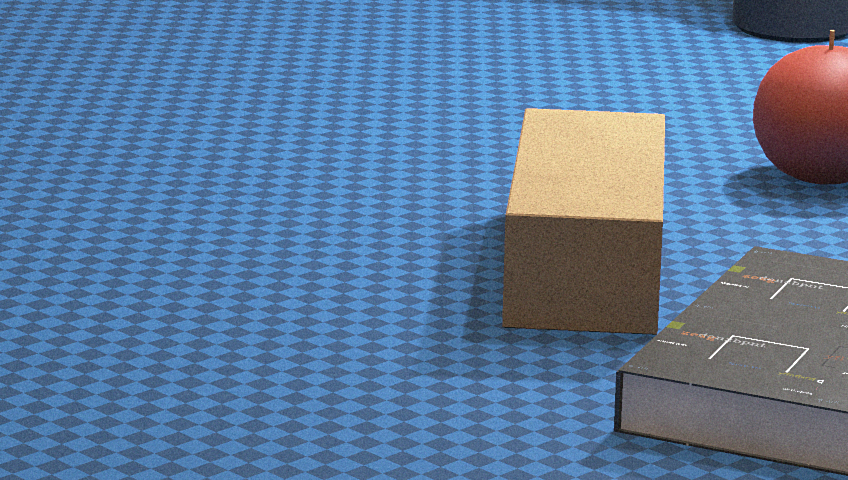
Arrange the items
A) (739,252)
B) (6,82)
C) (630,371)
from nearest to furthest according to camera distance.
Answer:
(630,371)
(739,252)
(6,82)

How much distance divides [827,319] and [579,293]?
11.9cm

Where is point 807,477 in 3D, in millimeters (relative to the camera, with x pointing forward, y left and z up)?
(1160, -155, -96)

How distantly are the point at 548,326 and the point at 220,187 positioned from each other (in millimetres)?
262

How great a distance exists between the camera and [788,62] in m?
1.51

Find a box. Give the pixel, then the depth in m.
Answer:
[585,222], 1.295 m

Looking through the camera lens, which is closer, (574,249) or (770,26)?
(574,249)

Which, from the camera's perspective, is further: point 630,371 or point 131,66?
point 131,66

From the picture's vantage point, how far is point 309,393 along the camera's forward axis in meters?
1.24

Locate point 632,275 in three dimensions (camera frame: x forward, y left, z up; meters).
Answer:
(1.302, -0.095, -0.016)

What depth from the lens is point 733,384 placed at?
1179 millimetres

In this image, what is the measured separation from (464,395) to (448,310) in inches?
4.15

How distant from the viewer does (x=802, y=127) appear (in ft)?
4.90

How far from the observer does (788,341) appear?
4.027 feet

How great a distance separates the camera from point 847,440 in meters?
1.16

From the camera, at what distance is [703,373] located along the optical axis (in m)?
1.19

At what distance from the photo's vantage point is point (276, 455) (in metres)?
1.17

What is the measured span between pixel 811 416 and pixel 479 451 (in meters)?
0.14
